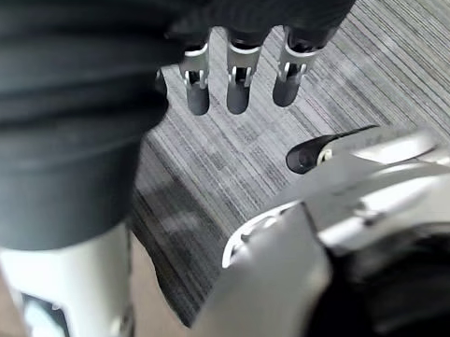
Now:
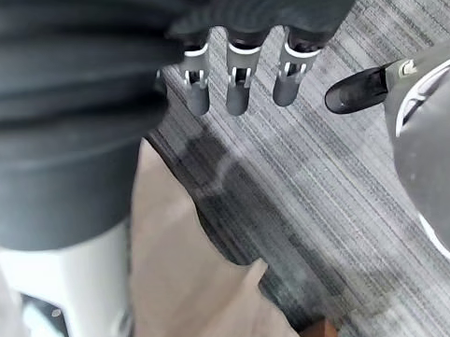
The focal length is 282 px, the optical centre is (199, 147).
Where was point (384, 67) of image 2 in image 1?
[336, 135]
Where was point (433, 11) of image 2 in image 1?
[381, 86]
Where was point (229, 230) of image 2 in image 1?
[197, 282]
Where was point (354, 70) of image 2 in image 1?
[312, 134]
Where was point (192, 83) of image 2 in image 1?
on the gripper
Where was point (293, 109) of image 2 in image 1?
[258, 167]
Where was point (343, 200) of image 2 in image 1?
hidden
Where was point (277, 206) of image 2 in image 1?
hidden
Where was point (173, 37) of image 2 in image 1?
on the gripper
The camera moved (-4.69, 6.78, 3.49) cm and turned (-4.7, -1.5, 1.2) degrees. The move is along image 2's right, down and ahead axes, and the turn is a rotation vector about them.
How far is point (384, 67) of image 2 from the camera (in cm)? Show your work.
In image 1: (336, 135)
Lens distortion: small
Without the rotation = (336, 135) rotated by (4.7, 1.5, -1.2) degrees = (346, 108)
Disparity in y = 108 - 67 = 41 px
Pixels from centre = 108 - 147 = -39 px
Depth = (focal length × move down - pixels from centre × move ahead) / disparity = (282 × 6.78 - (-39) × 3.49) / 41 = (1911.96 - (-136.11)) / 41 = 2048.07 / 41 = 50.0 cm
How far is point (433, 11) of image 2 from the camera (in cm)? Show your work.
In image 1: (381, 86)
Lens distortion: small
Without the rotation = (381, 86) rotated by (4.7, 1.5, -1.2) degrees = (394, 56)
Disparity in y = 56 - 11 = 45 px
Pixels from centre = 56 - 147 = -91 px
Depth = (focal length × move down - pixels from centre × move ahead) / disparity = (282 × 6.78 - (-91) × 3.49) / 45 = (1911.96 - (-317.59)) / 45 = 2229.55 / 45 = 49.5 cm
